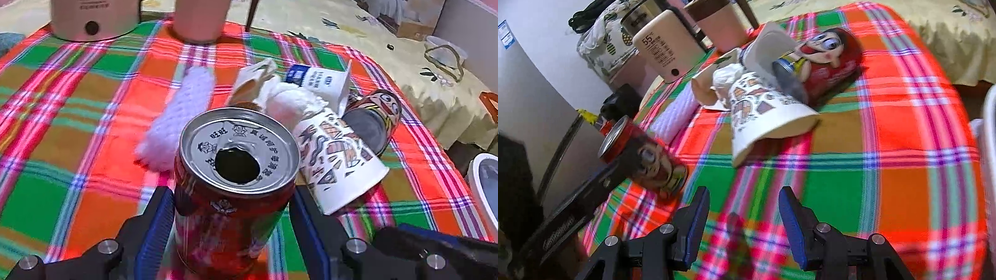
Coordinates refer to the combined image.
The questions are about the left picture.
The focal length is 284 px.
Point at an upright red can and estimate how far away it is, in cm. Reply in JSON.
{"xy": [232, 192], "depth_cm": 9.1}
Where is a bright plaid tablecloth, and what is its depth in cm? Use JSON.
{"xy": [19, 163], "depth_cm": 16.5}
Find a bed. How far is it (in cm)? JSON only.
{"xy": [327, 4], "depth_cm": 122.4}
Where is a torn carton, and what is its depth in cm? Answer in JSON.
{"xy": [321, 78], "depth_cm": 26.0}
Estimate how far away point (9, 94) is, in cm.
21.6
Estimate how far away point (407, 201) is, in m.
0.22
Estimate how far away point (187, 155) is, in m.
0.10
